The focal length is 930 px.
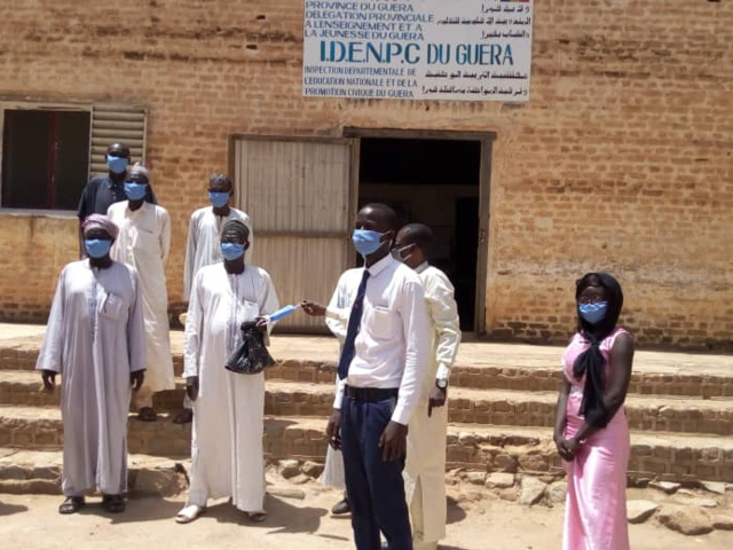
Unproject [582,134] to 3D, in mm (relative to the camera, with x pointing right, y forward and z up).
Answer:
(2144, 9195, 1393)

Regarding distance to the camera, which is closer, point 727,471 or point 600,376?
point 600,376

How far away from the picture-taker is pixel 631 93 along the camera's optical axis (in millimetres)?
9174

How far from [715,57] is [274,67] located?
172 inches

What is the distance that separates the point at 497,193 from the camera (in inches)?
364

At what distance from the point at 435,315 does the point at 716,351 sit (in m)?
5.36

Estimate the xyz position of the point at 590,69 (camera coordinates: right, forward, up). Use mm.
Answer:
(2220, 9179, 2038)

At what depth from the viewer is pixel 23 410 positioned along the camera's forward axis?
6.60 m

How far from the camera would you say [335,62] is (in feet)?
30.1

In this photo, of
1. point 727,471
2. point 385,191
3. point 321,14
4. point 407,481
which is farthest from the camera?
point 385,191

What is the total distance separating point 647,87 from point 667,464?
4373mm

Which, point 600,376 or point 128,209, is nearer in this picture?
point 600,376

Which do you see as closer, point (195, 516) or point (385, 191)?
point (195, 516)

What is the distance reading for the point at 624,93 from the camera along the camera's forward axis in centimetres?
918

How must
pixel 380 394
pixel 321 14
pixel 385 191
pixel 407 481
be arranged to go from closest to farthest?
pixel 380 394, pixel 407 481, pixel 321 14, pixel 385 191

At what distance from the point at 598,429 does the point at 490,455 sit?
2.40m

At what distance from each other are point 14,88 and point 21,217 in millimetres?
1284

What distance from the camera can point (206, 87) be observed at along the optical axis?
30.4 ft

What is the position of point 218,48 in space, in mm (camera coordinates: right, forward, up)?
(-1474, 9244, 2248)

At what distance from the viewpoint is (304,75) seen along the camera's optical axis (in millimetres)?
9218

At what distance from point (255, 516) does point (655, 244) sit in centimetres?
544

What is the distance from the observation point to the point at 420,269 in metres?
5.01

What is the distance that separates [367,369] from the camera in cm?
392
